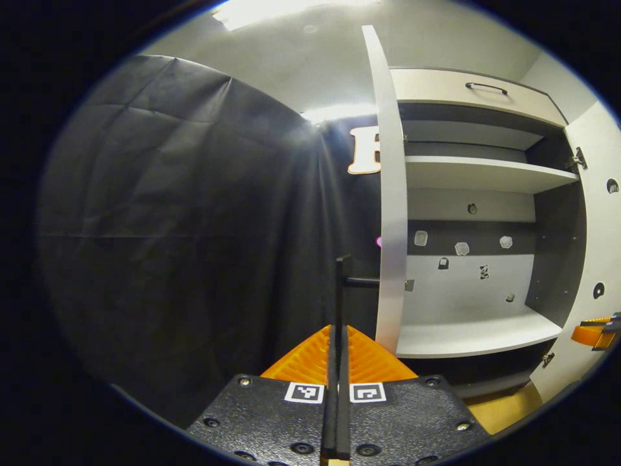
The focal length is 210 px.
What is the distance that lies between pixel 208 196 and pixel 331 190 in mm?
435

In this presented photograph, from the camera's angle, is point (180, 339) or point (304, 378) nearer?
point (304, 378)

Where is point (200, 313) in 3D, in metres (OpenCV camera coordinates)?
(-0.339, 0.266, 0.517)

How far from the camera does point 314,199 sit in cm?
79.6

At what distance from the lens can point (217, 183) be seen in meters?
0.58

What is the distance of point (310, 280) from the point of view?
748 millimetres

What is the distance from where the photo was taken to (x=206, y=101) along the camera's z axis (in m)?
0.49

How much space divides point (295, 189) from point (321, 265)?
35.6 centimetres

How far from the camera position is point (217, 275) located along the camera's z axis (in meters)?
0.57

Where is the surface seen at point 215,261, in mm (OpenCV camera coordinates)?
(-289, 96, 576)

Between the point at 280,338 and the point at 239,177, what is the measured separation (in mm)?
680

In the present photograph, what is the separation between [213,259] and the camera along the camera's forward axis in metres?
0.57

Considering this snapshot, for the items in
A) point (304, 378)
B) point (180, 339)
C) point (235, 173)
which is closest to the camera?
point (304, 378)

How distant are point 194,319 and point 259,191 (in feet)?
1.70

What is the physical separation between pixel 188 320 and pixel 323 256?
1.758 feet

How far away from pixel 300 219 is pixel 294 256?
15.8 cm

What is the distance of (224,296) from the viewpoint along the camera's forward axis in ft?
1.93

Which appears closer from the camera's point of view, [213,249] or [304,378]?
[304,378]

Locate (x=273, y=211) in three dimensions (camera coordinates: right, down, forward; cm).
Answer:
(-13.8, -9.0, 74.9)

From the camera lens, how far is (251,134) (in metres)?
0.66

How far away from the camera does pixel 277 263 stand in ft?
2.49

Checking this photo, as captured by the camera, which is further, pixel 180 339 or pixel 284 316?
pixel 284 316

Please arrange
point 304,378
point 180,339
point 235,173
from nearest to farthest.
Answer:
point 304,378, point 180,339, point 235,173
